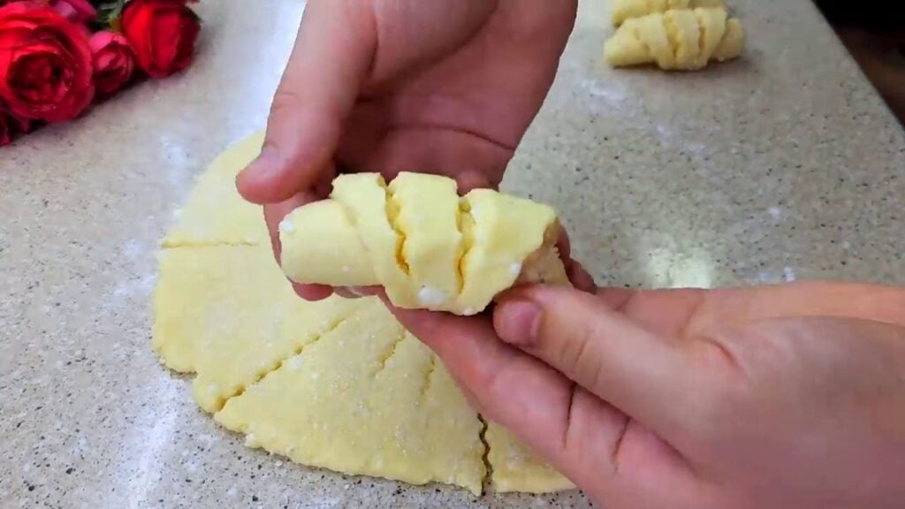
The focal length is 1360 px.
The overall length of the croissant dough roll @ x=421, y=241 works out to 0.094 m.
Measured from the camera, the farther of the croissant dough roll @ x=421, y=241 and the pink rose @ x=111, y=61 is the pink rose.
